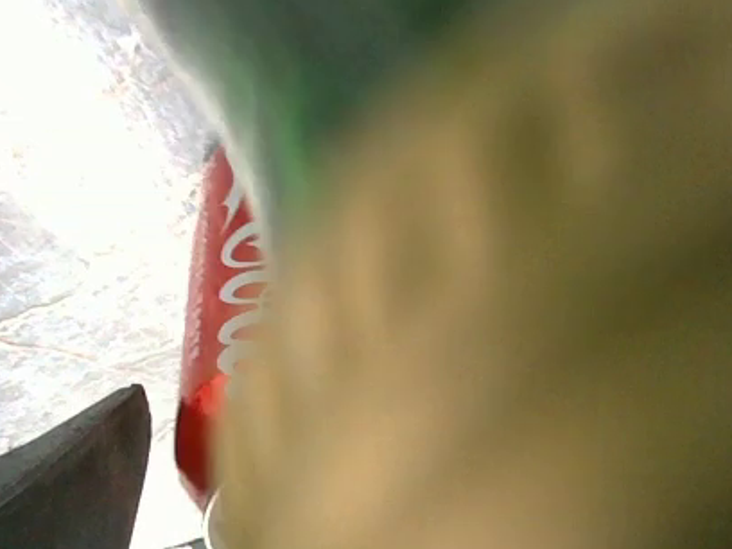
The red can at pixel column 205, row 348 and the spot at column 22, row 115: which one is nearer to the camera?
The red can at pixel column 205, row 348

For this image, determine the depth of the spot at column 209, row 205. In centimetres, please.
17.0 centimeters

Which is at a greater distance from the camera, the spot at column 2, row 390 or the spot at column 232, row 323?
The spot at column 2, row 390

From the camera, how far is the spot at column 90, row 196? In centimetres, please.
20.2 centimeters

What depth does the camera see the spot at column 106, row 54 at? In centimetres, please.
18.1 centimeters

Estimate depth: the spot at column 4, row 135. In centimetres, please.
18.8 centimeters

